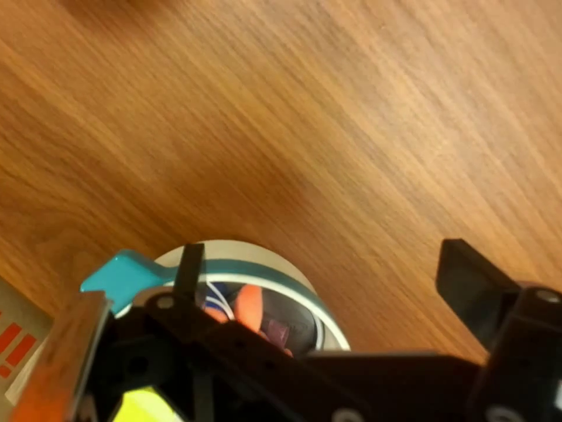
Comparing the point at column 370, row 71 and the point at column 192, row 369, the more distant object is the point at column 370, row 71.
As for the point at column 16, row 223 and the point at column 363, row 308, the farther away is the point at column 363, row 308.
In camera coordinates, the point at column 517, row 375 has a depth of 8.3 centimetres.
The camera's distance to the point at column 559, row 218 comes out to 25.8 centimetres.
